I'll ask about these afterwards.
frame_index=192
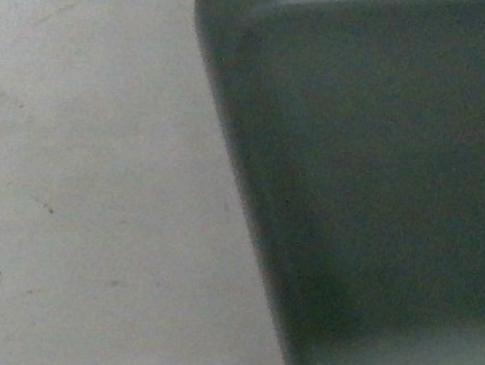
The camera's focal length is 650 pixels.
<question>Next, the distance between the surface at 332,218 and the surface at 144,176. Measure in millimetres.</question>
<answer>40</answer>
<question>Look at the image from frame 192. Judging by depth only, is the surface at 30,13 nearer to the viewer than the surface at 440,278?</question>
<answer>no</answer>
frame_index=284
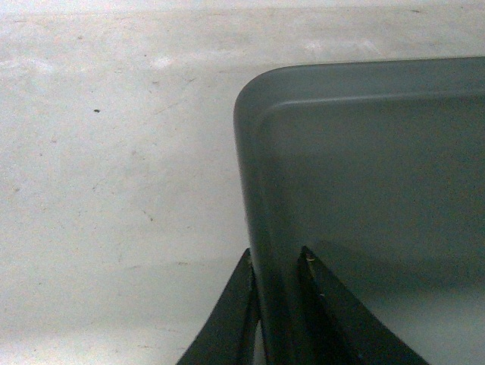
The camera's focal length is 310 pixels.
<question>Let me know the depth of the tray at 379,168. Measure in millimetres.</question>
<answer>128</answer>
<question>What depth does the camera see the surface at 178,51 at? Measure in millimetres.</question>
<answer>196</answer>
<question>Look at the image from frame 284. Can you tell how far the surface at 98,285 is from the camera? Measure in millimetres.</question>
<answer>108</answer>
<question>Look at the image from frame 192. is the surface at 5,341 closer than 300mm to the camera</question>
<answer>yes</answer>
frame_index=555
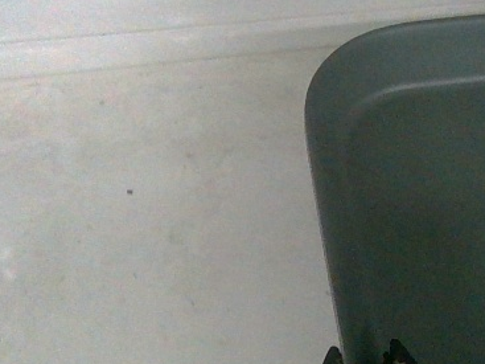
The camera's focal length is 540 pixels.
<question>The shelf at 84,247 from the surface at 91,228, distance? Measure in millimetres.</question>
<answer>11</answer>
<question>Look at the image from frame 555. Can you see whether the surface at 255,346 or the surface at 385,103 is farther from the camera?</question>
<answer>surface at 255,346</answer>
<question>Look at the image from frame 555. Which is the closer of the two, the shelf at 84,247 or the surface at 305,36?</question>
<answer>shelf at 84,247</answer>
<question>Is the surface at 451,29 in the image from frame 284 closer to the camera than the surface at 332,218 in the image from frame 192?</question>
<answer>no</answer>
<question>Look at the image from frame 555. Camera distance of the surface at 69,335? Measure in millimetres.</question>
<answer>221</answer>
